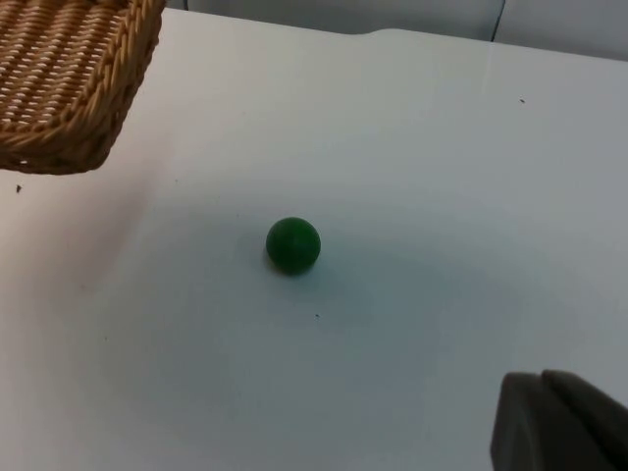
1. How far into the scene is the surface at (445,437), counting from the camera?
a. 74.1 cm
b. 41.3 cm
b.
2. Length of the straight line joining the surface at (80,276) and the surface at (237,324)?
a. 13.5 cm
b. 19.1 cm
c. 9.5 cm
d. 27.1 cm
a.
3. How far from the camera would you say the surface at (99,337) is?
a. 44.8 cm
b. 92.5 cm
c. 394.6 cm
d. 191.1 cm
a.
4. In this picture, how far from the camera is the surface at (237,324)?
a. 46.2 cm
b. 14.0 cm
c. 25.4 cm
a.
